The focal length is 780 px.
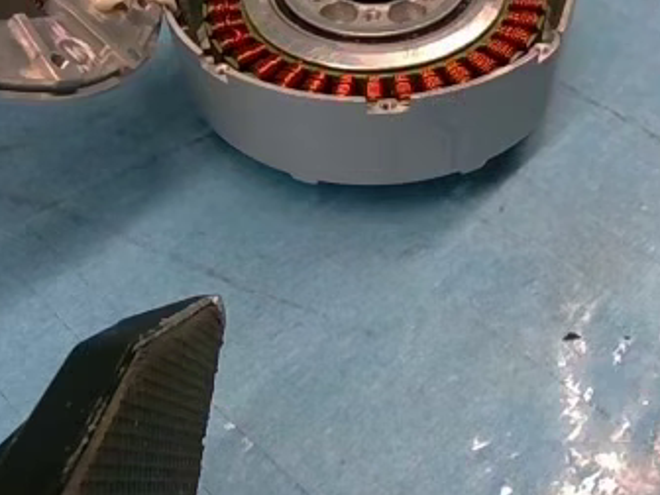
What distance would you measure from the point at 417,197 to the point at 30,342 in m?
0.088

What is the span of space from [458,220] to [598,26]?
0.085m

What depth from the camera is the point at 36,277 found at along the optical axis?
17.2cm

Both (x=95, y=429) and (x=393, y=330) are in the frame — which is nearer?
(x=95, y=429)

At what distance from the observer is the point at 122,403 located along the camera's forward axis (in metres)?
0.076

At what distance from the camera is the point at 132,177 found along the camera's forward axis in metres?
0.188

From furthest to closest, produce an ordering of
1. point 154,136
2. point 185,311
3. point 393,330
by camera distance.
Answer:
point 154,136 → point 393,330 → point 185,311

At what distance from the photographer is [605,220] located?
177 millimetres

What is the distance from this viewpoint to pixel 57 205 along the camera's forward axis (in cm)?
18.4

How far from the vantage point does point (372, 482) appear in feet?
0.464

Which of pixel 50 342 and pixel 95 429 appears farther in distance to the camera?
pixel 50 342

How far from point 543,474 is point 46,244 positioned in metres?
0.116

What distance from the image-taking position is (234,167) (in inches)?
7.40

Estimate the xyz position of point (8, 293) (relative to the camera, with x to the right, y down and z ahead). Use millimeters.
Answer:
(-67, 10, 170)

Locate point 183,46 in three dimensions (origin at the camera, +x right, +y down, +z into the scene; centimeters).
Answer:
(-3.2, -4.4, 17.0)

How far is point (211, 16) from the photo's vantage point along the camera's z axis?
18.4 cm

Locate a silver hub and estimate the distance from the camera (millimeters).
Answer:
(374, 2), 193 millimeters

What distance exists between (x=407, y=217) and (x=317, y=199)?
21mm
